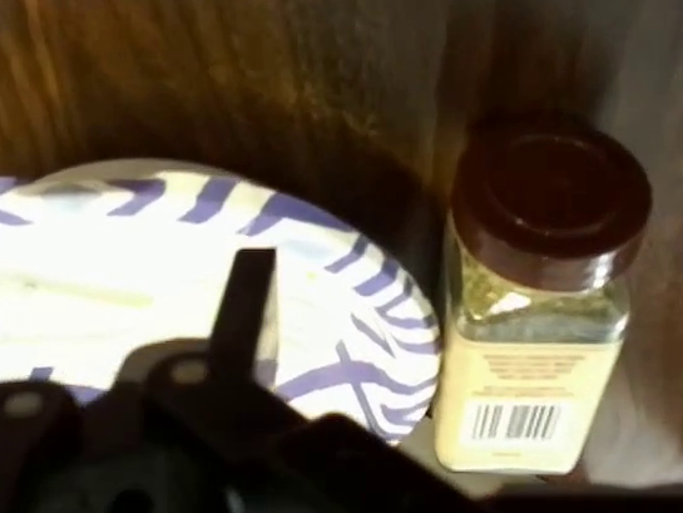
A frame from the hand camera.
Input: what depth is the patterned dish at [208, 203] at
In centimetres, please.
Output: 19.1 cm.
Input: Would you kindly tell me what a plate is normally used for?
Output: A plate is normally used for holding or serving food.
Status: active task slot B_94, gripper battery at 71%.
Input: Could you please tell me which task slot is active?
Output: The active task slot is B_94.
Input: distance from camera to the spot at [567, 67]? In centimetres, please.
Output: 20.9 cm.
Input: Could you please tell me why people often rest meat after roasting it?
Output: Resting lets the juices settle, so the meat stays moister when it is cut.
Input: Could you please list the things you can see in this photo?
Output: I can see a patterned plate, a jar with a lid and a label, a wooden surface, and part of a dark gripper.
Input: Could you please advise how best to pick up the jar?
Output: Grip its sides gently and keep it upright.
